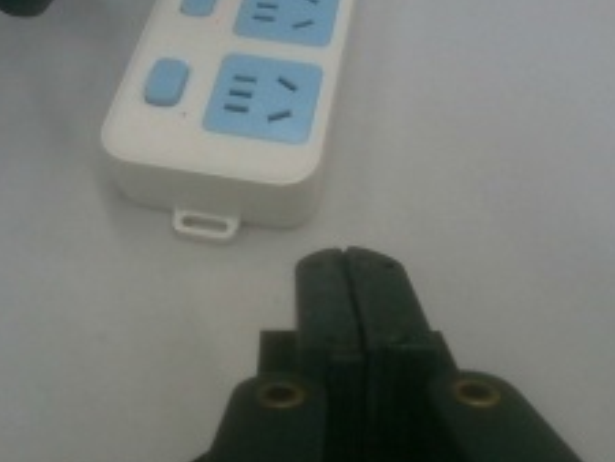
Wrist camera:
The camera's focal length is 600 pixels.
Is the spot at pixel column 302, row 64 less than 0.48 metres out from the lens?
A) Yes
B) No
A
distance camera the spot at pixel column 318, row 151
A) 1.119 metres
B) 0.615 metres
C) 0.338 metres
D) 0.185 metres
D
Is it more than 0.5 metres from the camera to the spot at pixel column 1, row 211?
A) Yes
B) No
B
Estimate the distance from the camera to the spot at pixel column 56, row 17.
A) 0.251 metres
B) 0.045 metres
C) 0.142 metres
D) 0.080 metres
A
